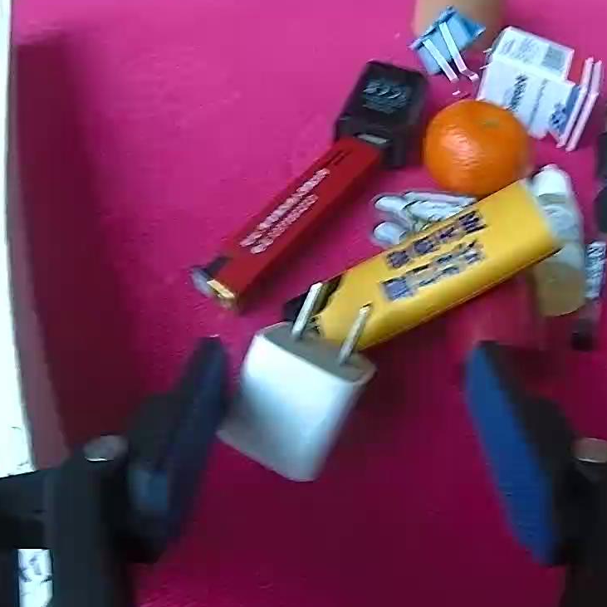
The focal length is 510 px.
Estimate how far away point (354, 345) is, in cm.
12.2
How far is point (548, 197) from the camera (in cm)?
16.8
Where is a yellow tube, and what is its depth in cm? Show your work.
Location: (502, 235)
Edge pixels: (410, 237), (448, 309)
Span in the image = √((448 - 410)² + (309 - 237)²) = 81 px
True span ≈ 2.1 cm
Distance from the camera = focal length × true span / span in the image = 510 × 2.1 / 81 = 13.2 cm
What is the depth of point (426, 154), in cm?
18.1
